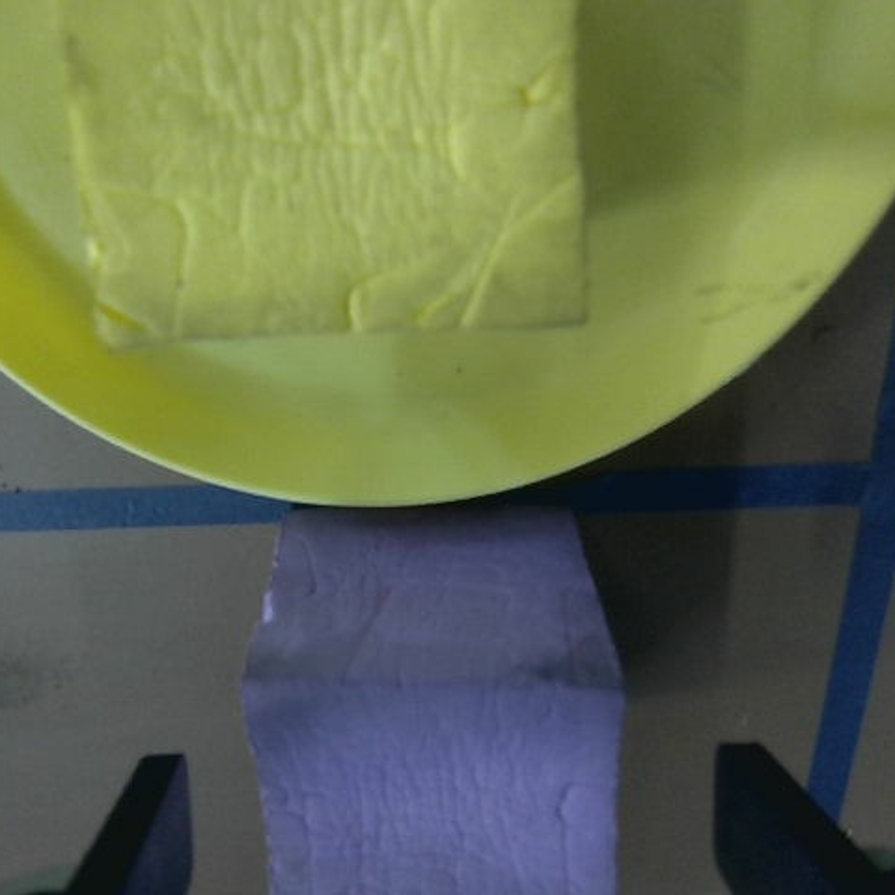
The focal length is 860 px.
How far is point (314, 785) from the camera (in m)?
0.146
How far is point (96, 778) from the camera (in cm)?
22.5
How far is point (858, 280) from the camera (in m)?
0.168
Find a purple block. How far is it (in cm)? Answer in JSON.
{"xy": [437, 703], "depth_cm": 14.1}
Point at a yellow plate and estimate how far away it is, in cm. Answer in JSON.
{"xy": [756, 129], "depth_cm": 15.2}
